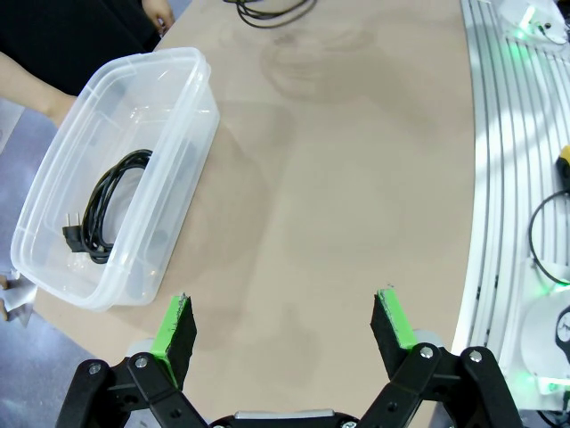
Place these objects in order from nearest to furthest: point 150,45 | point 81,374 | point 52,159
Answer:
point 81,374, point 52,159, point 150,45

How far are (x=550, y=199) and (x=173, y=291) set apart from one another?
0.64m

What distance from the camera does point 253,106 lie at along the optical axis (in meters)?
0.45

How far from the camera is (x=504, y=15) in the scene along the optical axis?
598mm

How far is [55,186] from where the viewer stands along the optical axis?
374mm

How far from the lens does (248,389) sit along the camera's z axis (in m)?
0.32

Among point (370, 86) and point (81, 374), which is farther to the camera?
point (370, 86)

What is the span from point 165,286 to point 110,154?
0.24 m

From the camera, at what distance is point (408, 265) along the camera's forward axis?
0.33 m

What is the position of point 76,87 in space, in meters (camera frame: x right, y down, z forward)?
(-0.487, -0.309, 0.601)

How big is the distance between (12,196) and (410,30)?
277.1 centimetres

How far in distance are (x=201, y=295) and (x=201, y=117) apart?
0.22m

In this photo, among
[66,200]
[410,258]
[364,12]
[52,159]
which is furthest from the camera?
[364,12]

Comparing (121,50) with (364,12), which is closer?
(364,12)

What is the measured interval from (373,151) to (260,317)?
241mm

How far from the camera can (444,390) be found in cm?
8.9

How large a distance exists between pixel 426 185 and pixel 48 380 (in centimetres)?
203.0

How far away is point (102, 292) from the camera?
0.26 meters

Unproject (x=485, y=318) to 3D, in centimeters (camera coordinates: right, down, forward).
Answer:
(31.1, 15.2, 41.5)

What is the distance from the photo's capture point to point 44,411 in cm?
125.7

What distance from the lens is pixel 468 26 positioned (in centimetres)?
62.6

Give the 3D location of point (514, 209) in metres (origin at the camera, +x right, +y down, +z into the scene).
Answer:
(0.398, -0.017, 0.460)

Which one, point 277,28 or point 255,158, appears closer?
point 255,158
